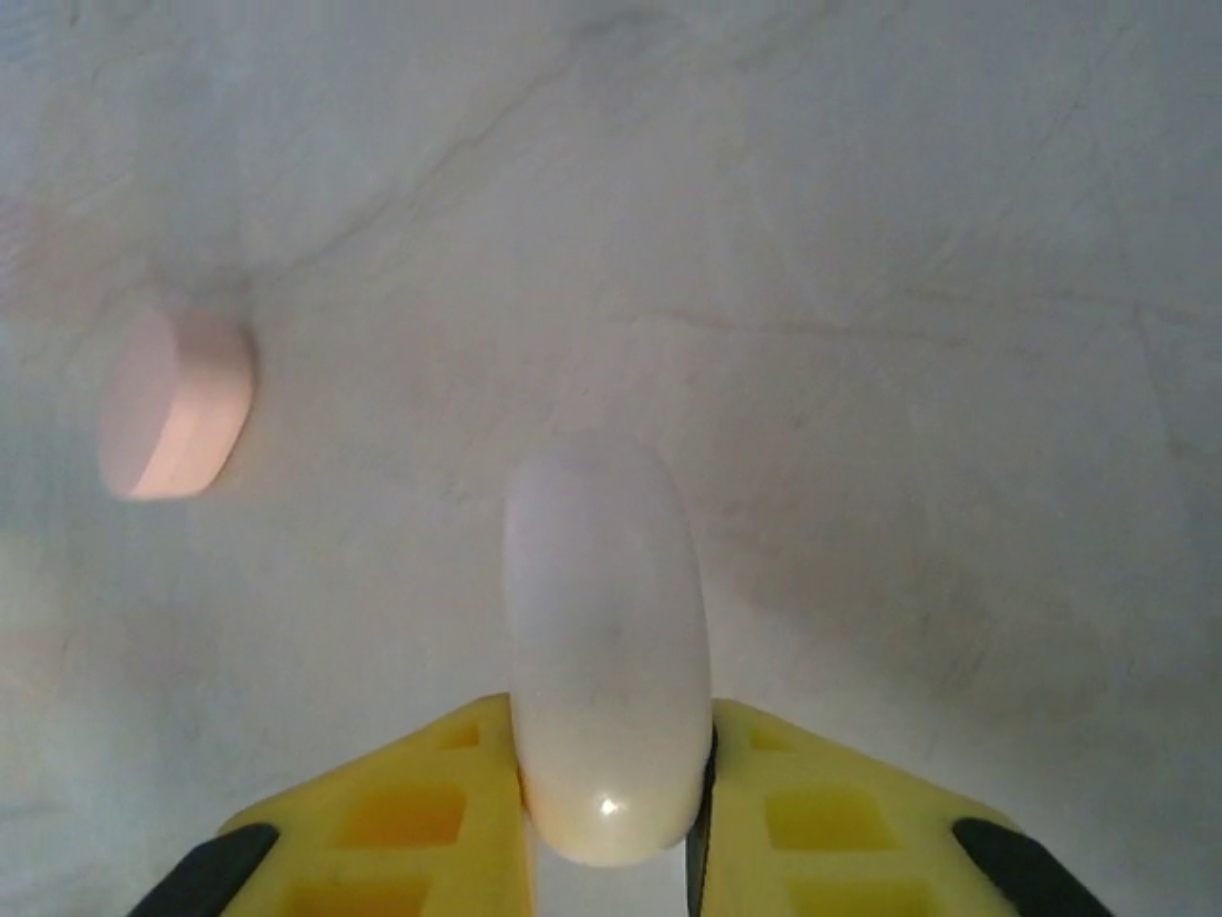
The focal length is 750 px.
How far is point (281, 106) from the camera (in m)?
0.217
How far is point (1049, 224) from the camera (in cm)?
10.2
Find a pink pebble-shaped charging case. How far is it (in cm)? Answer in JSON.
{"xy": [180, 396], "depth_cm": 19.9}
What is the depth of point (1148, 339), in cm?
9.5
